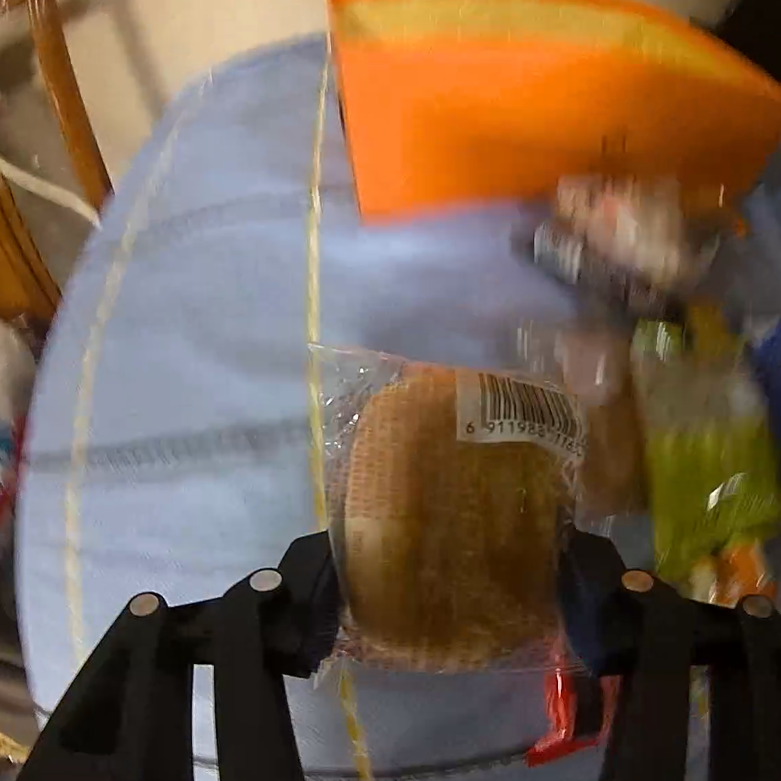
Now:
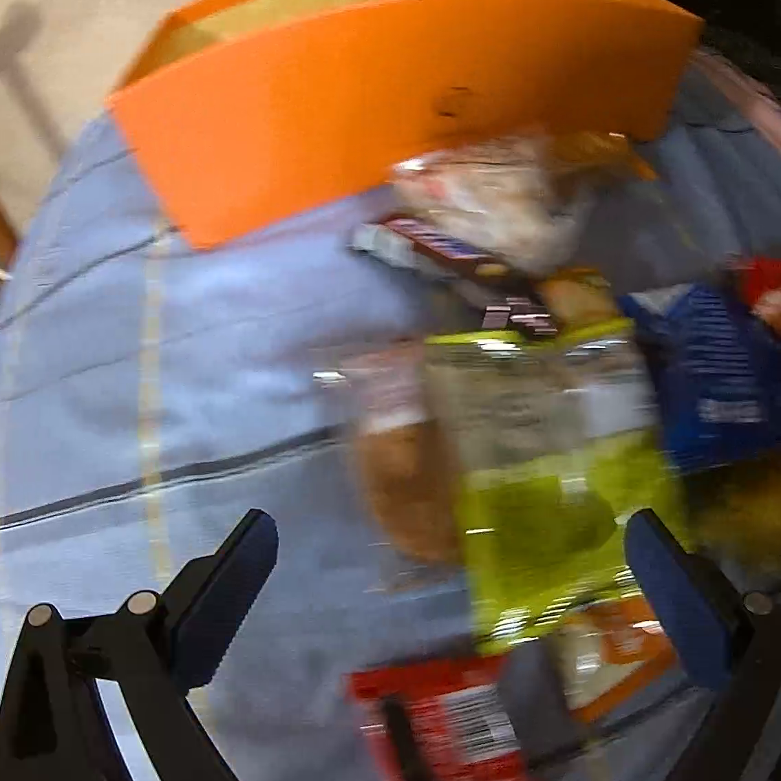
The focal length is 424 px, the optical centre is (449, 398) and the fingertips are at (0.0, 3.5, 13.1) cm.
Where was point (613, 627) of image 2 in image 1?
[727, 572]
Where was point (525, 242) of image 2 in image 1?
[674, 271]
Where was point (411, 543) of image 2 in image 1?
[601, 488]
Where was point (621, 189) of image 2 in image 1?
[722, 239]
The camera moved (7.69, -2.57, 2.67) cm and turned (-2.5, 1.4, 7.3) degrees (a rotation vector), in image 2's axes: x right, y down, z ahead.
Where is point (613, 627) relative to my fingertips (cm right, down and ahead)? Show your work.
Match in image 1: (727, 572)
Lens distortion: too large to triangulate
Estimated depth ≈ 14.0 cm
Right of the camera ≈ 6.4 cm
Down from the camera ≈ 9.0 cm
Offset = (right, down, depth) − fingertips = (6.4, 9.0, 14.0) − (0.0, 3.5, 13.1) = (6.4, 5.5, 0.9) cm
Between the fingers? no
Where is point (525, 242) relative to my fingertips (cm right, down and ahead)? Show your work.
Match in image 1: (674, 271)
Lens distortion: too large to triangulate
Estimated depth ≈ 18.1 cm
Right of the camera ≈ 3.4 cm
Down from the camera ≈ -7.0 cm
Offset = (right, down, depth) − fingertips = (3.4, -7.0, 18.1) − (0.0, 3.5, 13.1) = (3.4, -10.5, 5.0) cm
Between the fingers? no
